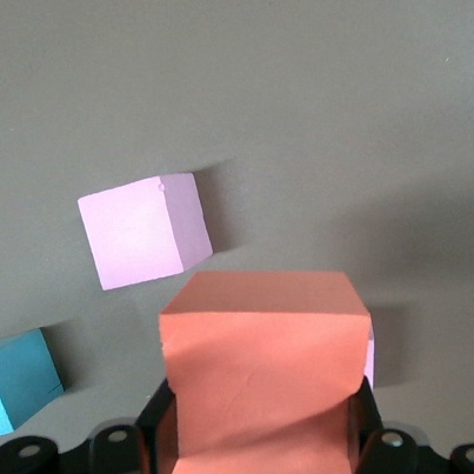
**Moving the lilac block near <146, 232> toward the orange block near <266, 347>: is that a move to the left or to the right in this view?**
right

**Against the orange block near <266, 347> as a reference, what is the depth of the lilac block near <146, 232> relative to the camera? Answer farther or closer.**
farther

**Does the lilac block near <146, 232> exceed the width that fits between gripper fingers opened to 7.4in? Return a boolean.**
false

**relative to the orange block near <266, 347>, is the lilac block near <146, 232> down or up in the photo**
up

